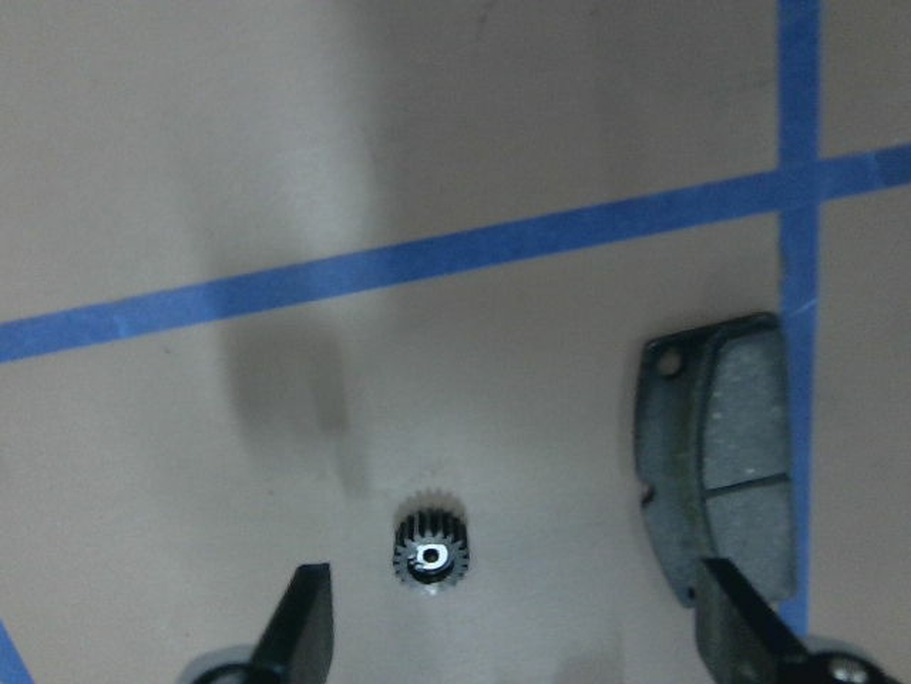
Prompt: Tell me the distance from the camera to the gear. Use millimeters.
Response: 184

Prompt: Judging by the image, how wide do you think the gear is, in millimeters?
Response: 21

